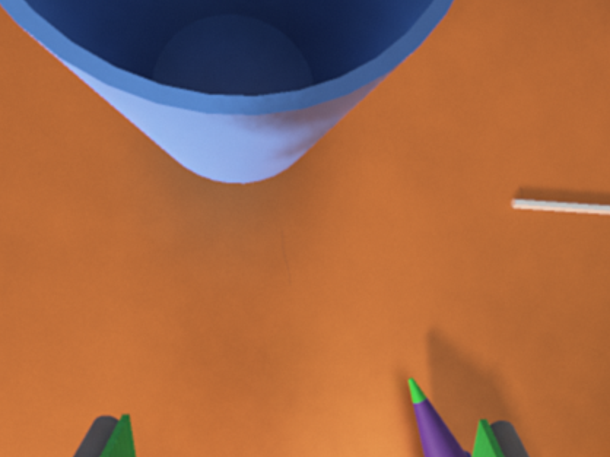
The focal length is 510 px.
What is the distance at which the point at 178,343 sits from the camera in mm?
168

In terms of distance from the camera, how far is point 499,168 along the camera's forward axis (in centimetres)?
19.2

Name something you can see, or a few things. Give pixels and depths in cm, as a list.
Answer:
- cup [226, 21]: 18.3 cm
- hex key [600, 208]: 19.1 cm

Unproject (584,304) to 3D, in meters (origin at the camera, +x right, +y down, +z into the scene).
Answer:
(0.106, 0.029, 0.188)

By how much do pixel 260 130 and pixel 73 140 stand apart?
0.106 metres

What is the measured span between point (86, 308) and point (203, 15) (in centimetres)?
10.5

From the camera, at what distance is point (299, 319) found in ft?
0.572

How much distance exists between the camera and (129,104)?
0.292ft

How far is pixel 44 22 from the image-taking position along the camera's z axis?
0.079 meters

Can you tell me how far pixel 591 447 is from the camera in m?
0.180

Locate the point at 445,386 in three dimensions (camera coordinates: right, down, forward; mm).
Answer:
(50, 56, 177)

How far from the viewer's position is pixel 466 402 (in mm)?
177

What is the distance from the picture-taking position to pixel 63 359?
0.163 meters
